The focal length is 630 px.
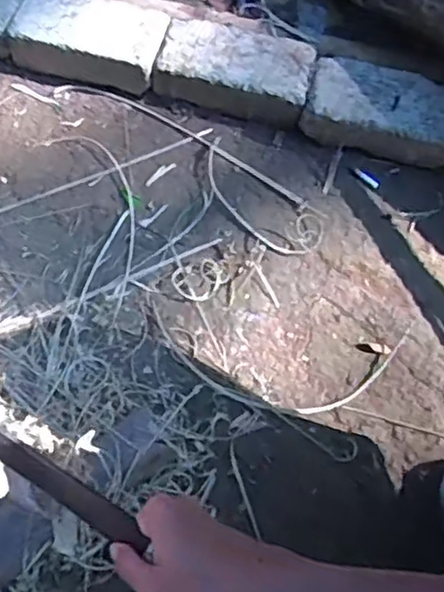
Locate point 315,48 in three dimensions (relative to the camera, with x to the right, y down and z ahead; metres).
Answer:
(0.130, -0.343, 0.859)

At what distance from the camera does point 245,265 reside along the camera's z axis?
0.787 meters

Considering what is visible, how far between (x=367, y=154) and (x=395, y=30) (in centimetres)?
17.0

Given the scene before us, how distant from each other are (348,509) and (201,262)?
30.9cm

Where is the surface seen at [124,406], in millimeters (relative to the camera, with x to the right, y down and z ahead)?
(-106, 117, 698)

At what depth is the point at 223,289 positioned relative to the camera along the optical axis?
773 millimetres

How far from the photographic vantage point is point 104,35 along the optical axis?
81.6 centimetres

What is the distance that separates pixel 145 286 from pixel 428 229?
37.1cm

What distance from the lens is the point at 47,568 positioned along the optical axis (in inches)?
24.90

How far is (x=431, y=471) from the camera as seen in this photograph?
2.369ft

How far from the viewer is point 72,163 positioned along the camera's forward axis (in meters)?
0.824

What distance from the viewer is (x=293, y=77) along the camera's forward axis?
2.722 feet

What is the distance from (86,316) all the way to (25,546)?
0.244 metres

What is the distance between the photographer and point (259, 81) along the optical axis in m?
0.822

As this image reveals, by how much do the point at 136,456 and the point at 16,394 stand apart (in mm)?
149

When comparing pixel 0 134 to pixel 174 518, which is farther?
pixel 0 134

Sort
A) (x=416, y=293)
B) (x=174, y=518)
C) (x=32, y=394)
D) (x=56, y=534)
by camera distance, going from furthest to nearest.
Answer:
(x=416, y=293) → (x=32, y=394) → (x=56, y=534) → (x=174, y=518)

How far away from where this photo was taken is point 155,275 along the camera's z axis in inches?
30.40

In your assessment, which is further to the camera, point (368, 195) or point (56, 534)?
point (368, 195)

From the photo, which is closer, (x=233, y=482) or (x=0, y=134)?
(x=233, y=482)

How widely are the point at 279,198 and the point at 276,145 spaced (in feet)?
0.284

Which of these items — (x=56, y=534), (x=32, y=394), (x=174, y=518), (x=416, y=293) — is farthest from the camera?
(x=416, y=293)

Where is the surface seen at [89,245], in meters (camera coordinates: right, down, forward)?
(-0.167, -0.064, 0.783)
